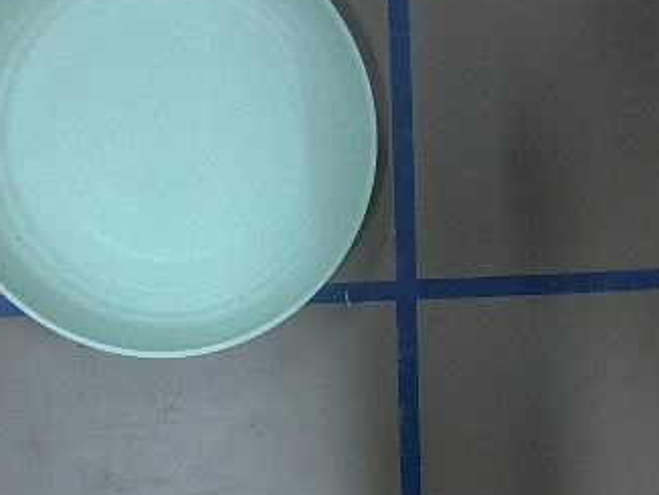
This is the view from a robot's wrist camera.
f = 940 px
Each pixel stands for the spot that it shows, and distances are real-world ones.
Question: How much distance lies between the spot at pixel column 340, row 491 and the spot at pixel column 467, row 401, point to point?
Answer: 80 mm

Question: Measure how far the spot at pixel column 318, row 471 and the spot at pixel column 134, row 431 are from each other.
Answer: 95 mm

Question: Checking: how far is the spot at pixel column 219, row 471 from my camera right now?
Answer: 469 mm

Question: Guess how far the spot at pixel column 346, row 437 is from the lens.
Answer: 468 mm

